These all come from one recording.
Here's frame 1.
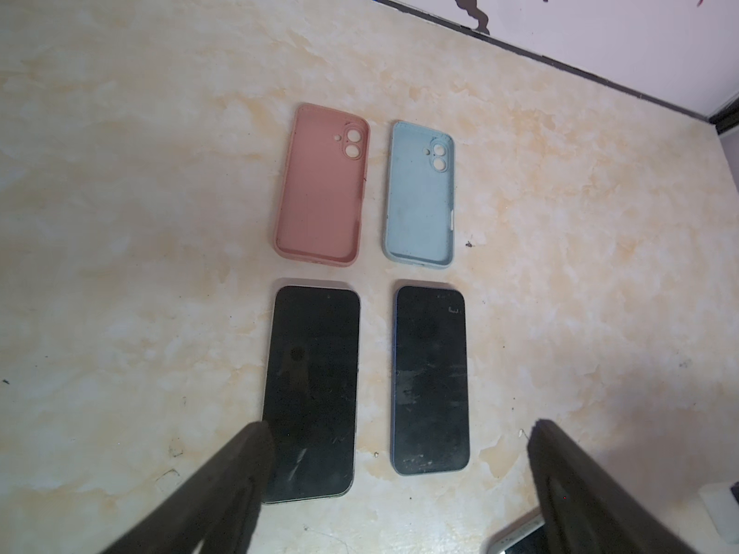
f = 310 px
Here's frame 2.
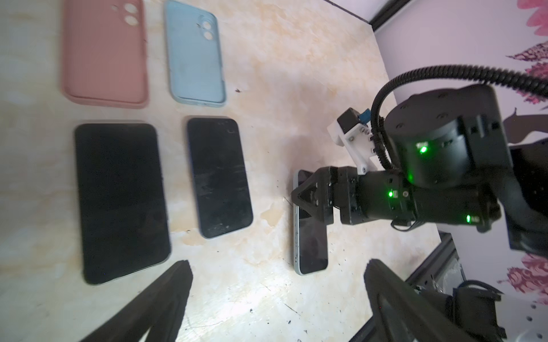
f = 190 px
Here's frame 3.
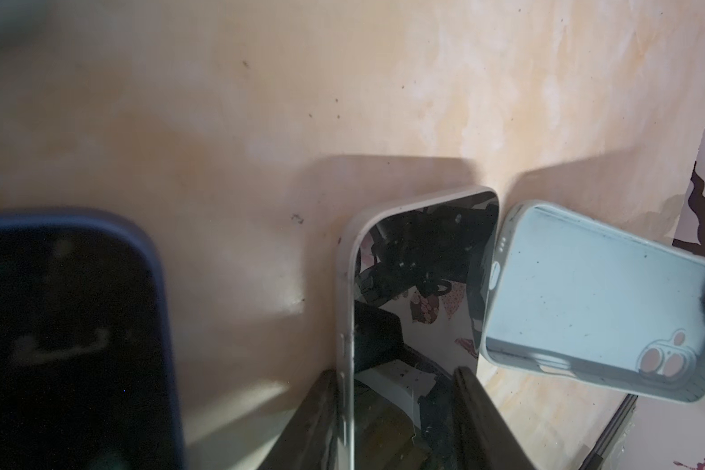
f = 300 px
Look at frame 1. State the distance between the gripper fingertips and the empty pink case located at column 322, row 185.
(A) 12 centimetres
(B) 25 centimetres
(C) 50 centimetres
B
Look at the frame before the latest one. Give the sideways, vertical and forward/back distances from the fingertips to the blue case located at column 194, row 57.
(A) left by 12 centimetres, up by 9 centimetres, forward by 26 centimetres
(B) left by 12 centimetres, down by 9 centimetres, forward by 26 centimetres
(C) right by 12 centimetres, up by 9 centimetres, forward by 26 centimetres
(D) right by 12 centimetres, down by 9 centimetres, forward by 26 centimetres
A
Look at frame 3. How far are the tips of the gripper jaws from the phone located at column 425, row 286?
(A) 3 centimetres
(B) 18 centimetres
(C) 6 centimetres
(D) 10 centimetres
A
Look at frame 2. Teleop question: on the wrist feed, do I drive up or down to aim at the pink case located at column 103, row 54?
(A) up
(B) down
A
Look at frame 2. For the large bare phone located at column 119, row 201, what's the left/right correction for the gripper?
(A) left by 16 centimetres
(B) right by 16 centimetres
A
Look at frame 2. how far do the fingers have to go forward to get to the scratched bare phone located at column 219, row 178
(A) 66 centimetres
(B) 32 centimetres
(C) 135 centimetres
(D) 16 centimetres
D
